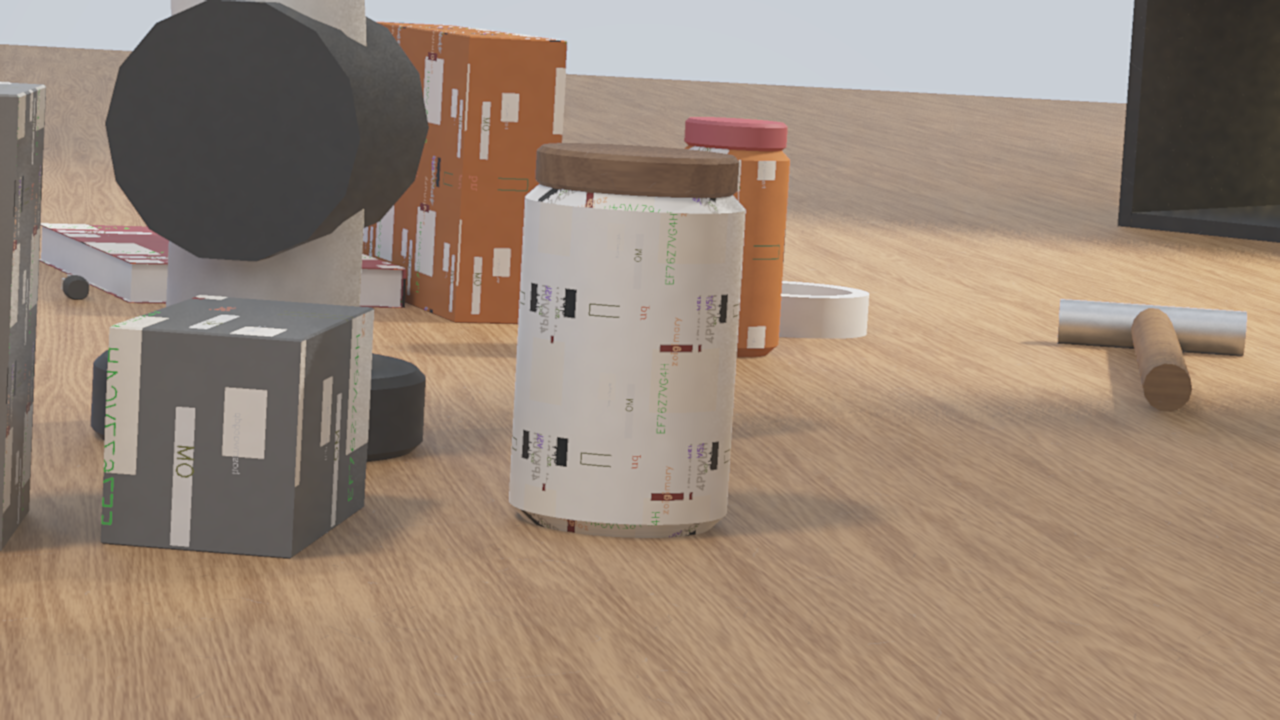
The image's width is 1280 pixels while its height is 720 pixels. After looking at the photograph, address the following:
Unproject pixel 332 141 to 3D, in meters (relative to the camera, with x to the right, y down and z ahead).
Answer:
(-0.125, -0.089, 1.464)

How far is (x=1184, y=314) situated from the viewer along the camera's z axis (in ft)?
7.001

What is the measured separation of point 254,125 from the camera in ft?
4.822

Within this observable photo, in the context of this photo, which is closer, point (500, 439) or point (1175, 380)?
point (500, 439)

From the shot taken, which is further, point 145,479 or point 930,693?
point 145,479

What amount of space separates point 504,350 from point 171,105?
0.493 meters

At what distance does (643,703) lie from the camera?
105.1 cm

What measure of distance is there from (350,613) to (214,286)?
363 mm

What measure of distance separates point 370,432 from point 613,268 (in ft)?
0.670

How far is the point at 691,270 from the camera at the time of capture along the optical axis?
52.58 inches

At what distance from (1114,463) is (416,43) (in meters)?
0.667

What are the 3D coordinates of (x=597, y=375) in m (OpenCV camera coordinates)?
(-0.016, 0.006, 1.335)

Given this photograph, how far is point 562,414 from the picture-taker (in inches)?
52.83

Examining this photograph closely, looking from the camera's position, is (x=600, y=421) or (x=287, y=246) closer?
(x=600, y=421)

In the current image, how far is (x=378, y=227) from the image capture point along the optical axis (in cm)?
222.4

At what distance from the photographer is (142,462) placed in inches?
49.60

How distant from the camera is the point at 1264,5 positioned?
3.367 m
